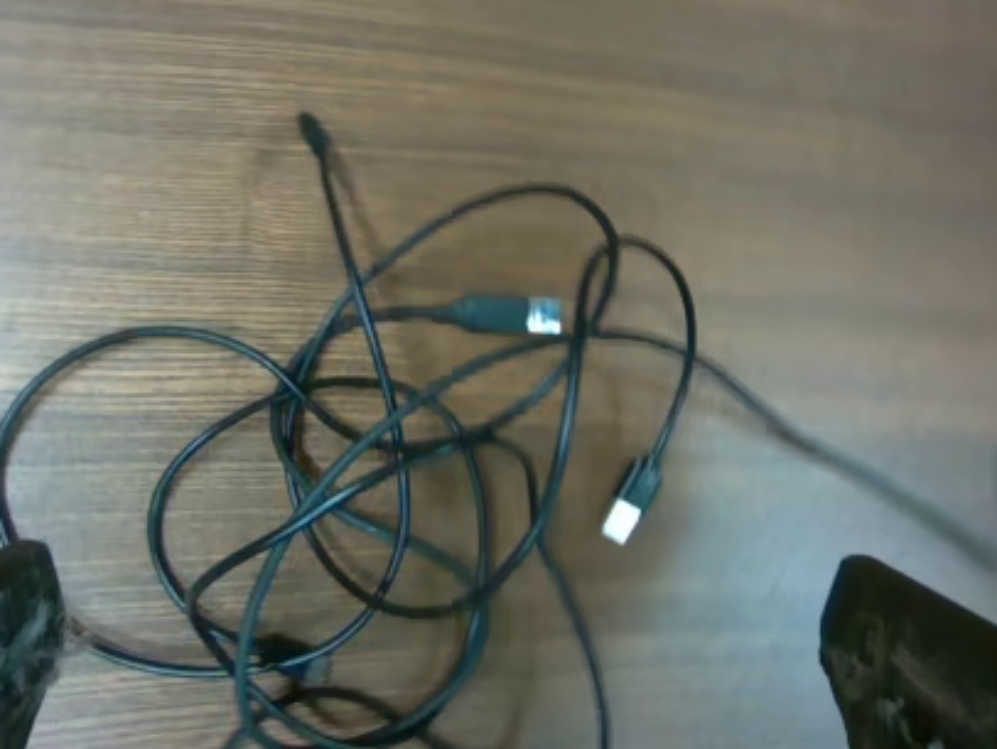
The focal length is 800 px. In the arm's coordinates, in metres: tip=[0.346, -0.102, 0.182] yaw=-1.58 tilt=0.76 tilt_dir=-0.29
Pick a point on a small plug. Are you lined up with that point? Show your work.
Small plug: pixel (639, 482)
Spot straight below the gripper: (309, 546)
Gap right in the image ~ 0.127 m
Gap up in the image ~ 0.024 m
Image right, in the arm's axes = (cos(yaw), sin(yaw)) = (cos(-1.58), sin(-1.58)) = (-0.009, -1.000)
Image up, in the arm's axes = (-sin(yaw), cos(yaw)) = (1.000, -0.009)
Move = gap right * image right + gap up * image up = 0.127 * (-0.009, -1.000) + 0.024 * (1.000, -0.009) = (0.023, -0.127) m
Goal = tip + move = (0.346, -0.102) + (0.023, -0.127) = (0.369, -0.229) m
Length of the move = sqrt(0.023**2 + (-0.127)**2) = 0.129 m
Lined up (within 0.02 m)? 0.129 >= 0.02, so no
